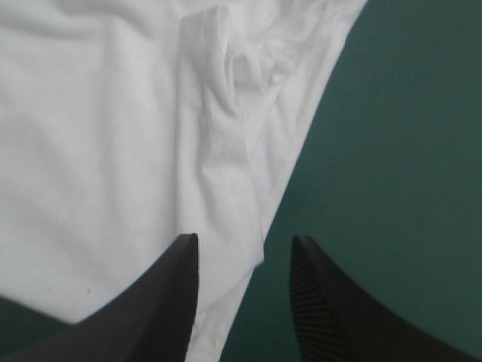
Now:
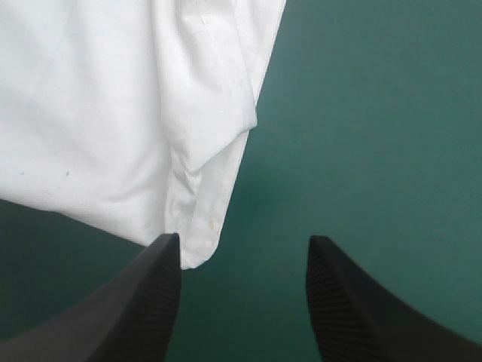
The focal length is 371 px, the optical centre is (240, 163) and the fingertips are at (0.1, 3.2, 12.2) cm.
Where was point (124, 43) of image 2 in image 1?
[149, 181]
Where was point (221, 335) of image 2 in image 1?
out of view
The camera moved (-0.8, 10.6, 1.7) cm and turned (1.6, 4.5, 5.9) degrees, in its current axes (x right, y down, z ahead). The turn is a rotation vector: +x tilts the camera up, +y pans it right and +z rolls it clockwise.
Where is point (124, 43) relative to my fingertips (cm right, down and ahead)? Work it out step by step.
Match in image 1: (149, 181)
Lens distortion: small
Corrected for the turn = (149, 181) rotated by (-1.6, -4.5, -5.9) degrees = (120, 203)
Shift in y = 203 - 43 = 160 px
Pixels from centre = 203 - 163 = 40 px
Depth = (focal length · move down - pixels from centre · move ahead) / shift = (371 · 10.6 - 40 · 1.7) / 160 = (3932.6 - 68) / 160 = 3864.6 / 160 = 24.2 cm
Right of the camera ≈ -7.4 cm
Down from the camera ≈ -7.7 cm
Offset = (right, down, depth) - fingertips = (-7.4, -7.7, 24.2) - (0.1, 3.2, 12.2) = (-7.5, -10.9, 12.0) cm
Between the fingers? no
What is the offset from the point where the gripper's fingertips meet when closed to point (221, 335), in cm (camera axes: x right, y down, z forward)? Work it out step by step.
Match in image 1: out of view, so can't triangulate
Depth ≈ 25.9 cm
Right of the camera = (x - centre x) · depth / focal length = (221 - 240) · 25.9 / 371 = -1.3 cm
Down from the camera = (y - centre y) · depth / focal length = (335 - 163) · 25.9 / 371 = 12.0 cm
Offset = (right, down, depth) - fingertips = (-1.3, 12.0, 25.9) - (0.1, 3.2, 12.2) = (-1.4, 8.8, 13.7) cm
Between the fingers? no
